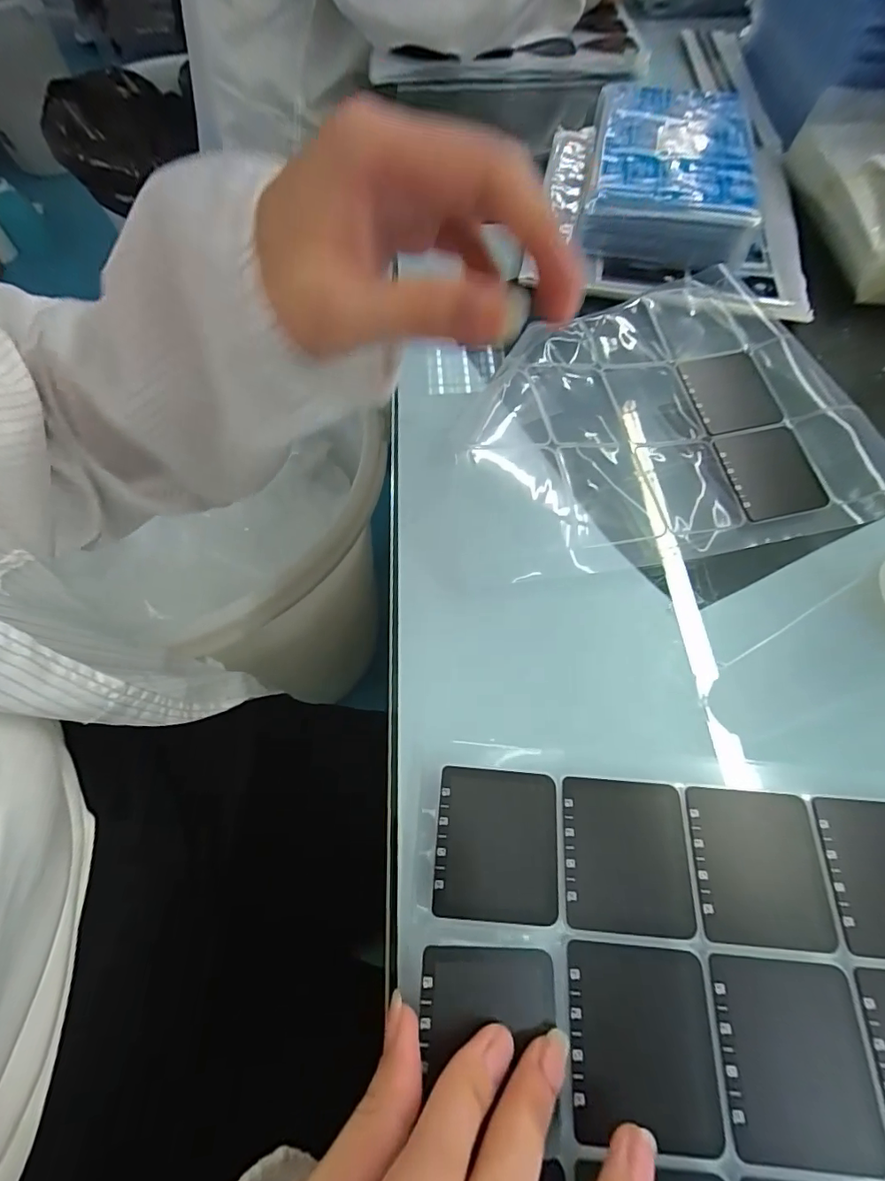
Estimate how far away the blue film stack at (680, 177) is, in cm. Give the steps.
Endpoints: (669, 89), (669, 269)
Actual span ≈ 14.4 cm
Span in pixels = 269 - 89 = 180 px
Focal length ≈ 500 px
Depth = focal length · actual span / span in pixels = 500 · 14.4 / 180 = 40.0 cm
